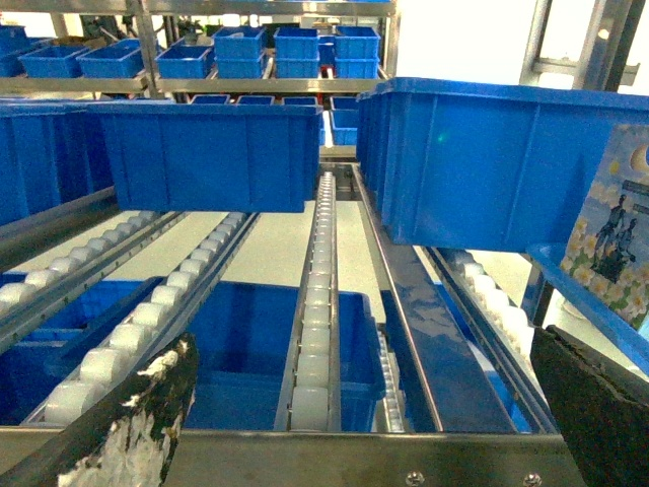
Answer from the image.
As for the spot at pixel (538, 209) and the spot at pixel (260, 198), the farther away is the spot at pixel (260, 198).
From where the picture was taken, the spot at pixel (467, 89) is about 0.385 m away.
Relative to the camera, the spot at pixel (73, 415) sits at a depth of 0.257 m.
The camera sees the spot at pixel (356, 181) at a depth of 0.856 m.
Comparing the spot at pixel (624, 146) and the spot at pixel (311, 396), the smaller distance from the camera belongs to the spot at pixel (311, 396).
